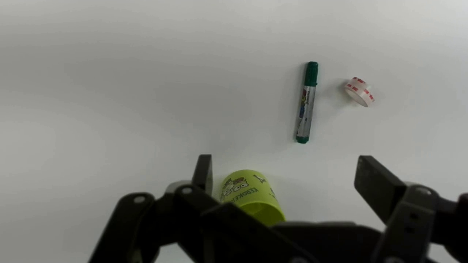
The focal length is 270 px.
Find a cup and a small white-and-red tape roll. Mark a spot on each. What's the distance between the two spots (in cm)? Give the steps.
Cup: pixel (248, 190), depth: about 36.0 cm
Small white-and-red tape roll: pixel (359, 91), depth: about 36.3 cm
Difference across the image: about 20.2 cm
Depth difference = 36.3 - 36.0 = 0.3 cm
Straight-line distance = sqrt(difference across the image^2 + depth difference^2) = sqrt(20.2^2 + 0.3^2) = 20.2 cm
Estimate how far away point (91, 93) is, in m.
0.368
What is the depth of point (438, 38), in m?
0.389
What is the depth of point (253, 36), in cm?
36.5
